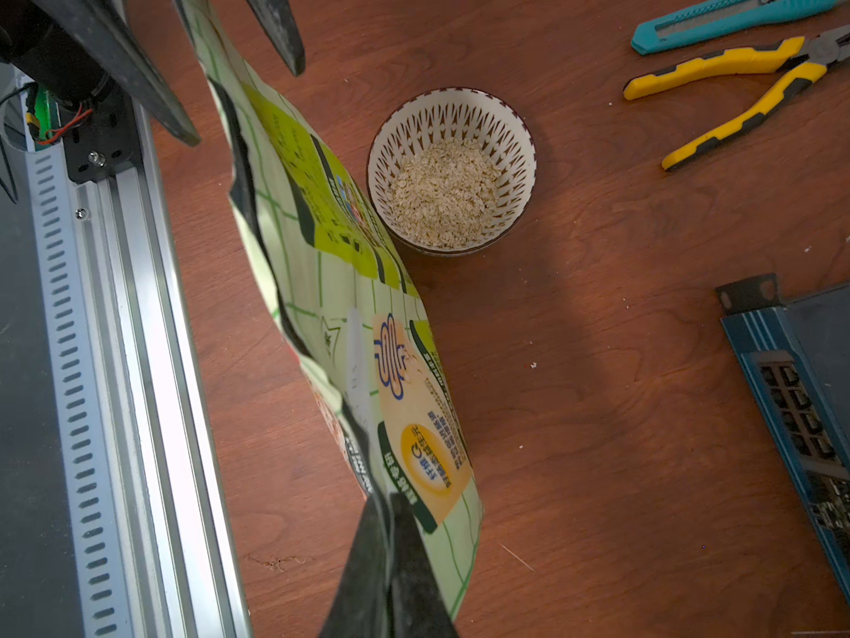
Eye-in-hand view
Query: how far do the fingers have to go forward to get to the white lattice bowl near (450,115)
(in mm) Digits only.
Result: 240
Query: lateral offset of the white lattice bowl near (450,115) from the gripper fingers (mm)? Digits only. Count right as positive.
Result: 43
Query: Give the vertical distance between the gripper's pointing direction and the white lattice bowl near (450,115) in the hand-mounted camera view. (in mm) Digits only. Use signs: + is down.
Result: -92
